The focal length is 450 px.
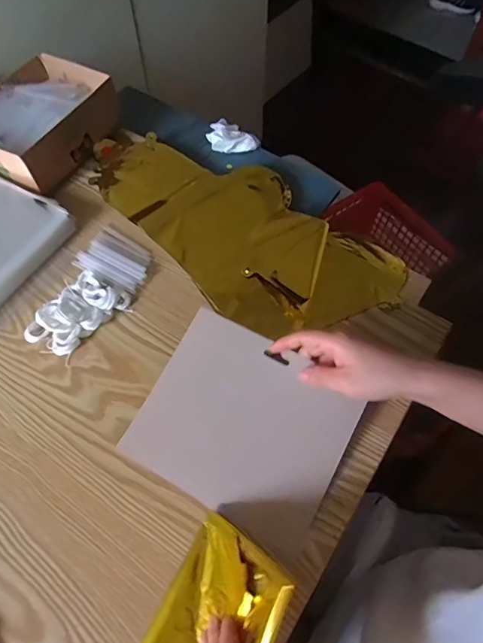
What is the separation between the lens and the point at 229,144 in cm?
66.1

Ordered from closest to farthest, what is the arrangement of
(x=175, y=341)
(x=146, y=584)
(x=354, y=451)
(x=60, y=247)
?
(x=146, y=584)
(x=354, y=451)
(x=175, y=341)
(x=60, y=247)

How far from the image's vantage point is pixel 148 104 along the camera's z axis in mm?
776

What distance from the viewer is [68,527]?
0.406 meters

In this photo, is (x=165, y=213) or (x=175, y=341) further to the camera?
(x=165, y=213)

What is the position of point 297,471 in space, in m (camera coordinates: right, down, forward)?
(0.053, 0.141, 0.423)

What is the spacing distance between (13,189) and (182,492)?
0.433 metres

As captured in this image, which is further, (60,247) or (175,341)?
(60,247)

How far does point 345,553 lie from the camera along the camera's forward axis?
54.0 cm

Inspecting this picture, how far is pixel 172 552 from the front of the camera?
0.395 meters

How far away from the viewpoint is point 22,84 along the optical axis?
24.43 inches

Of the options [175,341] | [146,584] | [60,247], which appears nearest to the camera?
[146,584]

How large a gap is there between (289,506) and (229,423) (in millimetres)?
94

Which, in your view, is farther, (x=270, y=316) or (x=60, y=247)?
(x=60, y=247)

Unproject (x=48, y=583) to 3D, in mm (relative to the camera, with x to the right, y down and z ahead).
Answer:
(-164, 224, 385)

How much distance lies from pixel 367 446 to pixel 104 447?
0.257m

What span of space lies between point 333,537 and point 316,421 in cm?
10.2

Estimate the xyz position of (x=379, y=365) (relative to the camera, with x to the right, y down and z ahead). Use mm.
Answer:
(123, 40, 399)

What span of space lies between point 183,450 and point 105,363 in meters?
0.132

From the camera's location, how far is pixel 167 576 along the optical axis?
385 millimetres

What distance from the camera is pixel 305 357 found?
1.473 feet

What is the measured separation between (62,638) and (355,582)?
0.289 metres

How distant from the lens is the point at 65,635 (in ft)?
1.205
